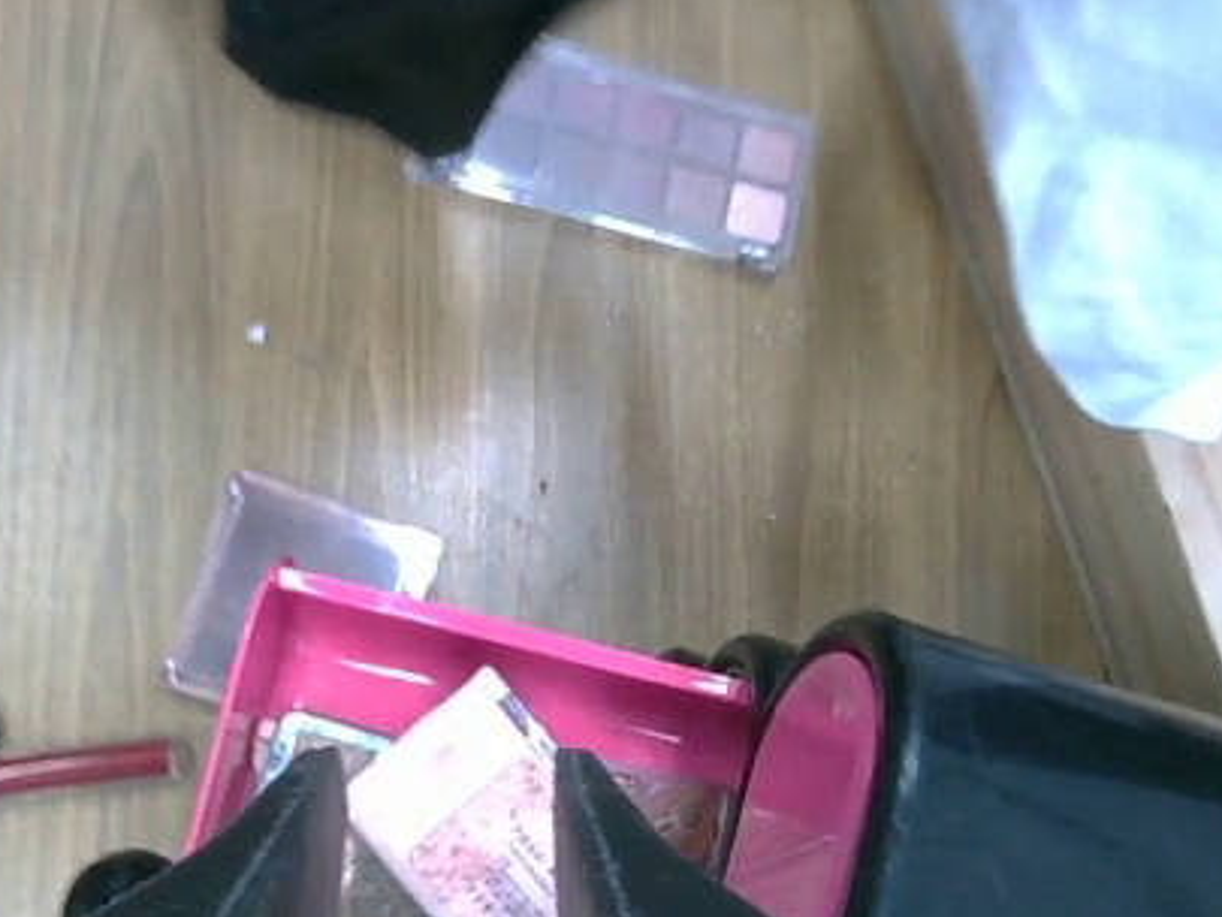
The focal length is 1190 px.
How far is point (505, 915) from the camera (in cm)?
26.5
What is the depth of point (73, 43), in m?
0.366
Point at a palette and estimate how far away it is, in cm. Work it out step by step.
Position in the image: (595, 140)
Opposite edges: (597, 224), (639, 66)
Size in the image = sqrt((639 - 597)^2 + (224 - 66)^2) = 163 px
True size ≈ 5.6 cm
Depth = focal length * true size / size in the image = 1190 * 5.6 / 163 = 40.9 cm
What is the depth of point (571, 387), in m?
0.380
